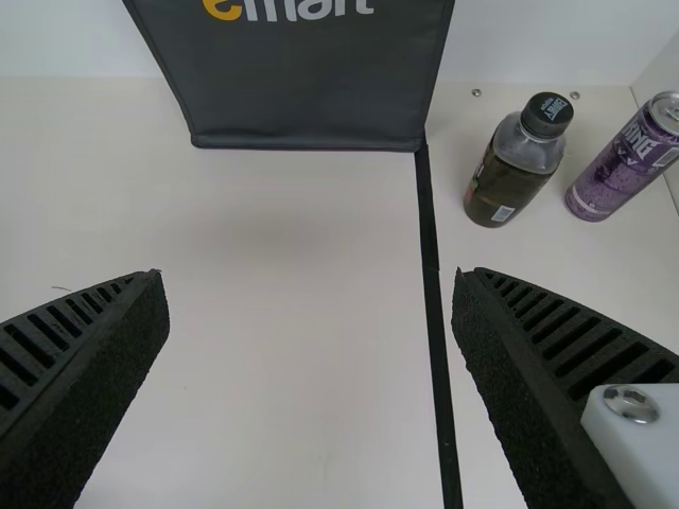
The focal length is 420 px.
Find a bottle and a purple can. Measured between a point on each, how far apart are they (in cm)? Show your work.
Bottle: pixel (515, 165), depth ≈ 39.1 cm
Purple can: pixel (627, 158), depth ≈ 40.8 cm
Difference in the image plane ≈ 12.0 cm
Depth difference = 40.8 - 39.1 = 1.7 cm
Total distance = √(difference in the image plane² + depth difference²) = √(12.0² + 1.7²) = 12.1 cm
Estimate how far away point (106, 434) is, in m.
0.082
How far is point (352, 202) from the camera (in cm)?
51.0
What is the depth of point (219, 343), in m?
0.434
